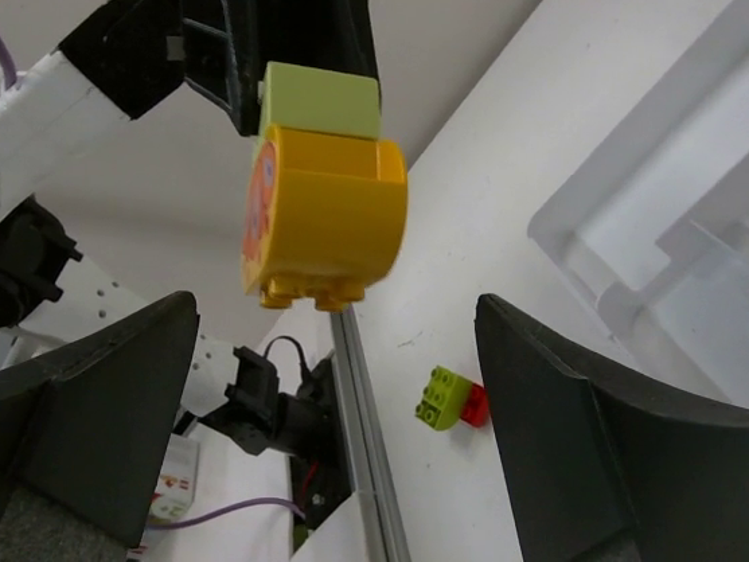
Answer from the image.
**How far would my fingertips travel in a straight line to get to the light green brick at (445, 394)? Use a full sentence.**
The gap between the jaw tips and the light green brick at (445, 394) is about 0.305 m.

